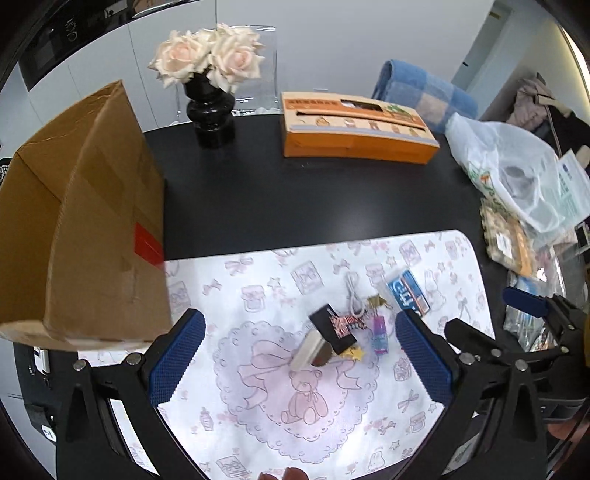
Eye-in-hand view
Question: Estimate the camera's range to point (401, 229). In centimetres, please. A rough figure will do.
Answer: Approximately 37 centimetres

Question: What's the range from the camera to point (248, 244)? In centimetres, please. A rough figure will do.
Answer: Approximately 33 centimetres

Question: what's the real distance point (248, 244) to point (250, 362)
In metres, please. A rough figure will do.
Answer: Approximately 0.17 metres

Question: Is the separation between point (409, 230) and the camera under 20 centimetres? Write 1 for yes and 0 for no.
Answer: 0

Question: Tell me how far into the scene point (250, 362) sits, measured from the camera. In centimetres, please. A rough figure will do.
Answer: Approximately 27 centimetres

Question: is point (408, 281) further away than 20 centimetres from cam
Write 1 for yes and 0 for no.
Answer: 1

